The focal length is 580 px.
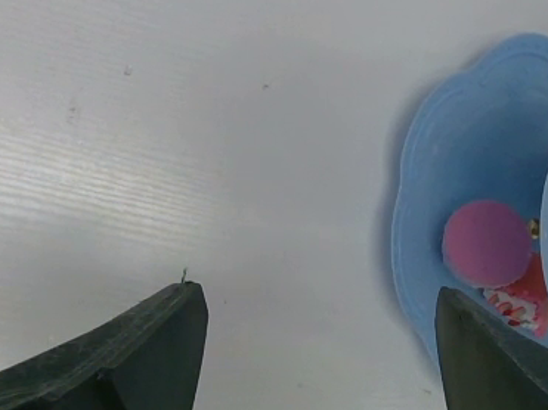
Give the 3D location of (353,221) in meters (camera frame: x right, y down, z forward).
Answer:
(0.050, 0.011, 0.355)

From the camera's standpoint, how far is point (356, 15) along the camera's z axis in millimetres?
359

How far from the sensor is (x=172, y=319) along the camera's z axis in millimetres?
121

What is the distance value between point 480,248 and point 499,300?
0.143 ft

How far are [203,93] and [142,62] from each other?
0.04m

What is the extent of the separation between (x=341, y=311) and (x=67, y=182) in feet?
0.56

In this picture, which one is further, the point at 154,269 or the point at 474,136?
the point at 474,136

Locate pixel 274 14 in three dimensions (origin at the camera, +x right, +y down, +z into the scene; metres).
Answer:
(0.001, -0.111, 0.342)

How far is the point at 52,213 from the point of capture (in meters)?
0.30

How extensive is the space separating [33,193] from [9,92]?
0.05 meters

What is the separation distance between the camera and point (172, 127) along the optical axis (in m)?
0.32

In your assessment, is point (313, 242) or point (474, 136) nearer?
point (313, 242)

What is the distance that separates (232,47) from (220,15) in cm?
1.9

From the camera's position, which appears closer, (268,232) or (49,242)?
(49,242)

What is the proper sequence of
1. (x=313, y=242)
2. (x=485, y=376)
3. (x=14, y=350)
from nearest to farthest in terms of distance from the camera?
(x=485, y=376) < (x=14, y=350) < (x=313, y=242)

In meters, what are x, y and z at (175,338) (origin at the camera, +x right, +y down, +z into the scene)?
(-0.021, 0.028, 0.124)

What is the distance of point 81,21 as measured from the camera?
0.31 metres

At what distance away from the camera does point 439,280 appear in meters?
0.36

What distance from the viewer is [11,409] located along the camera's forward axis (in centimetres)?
7.0

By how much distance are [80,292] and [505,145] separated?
280 mm

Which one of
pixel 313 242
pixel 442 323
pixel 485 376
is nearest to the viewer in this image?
pixel 485 376

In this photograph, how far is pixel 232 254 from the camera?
331 mm

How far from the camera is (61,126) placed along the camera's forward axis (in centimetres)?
30.5
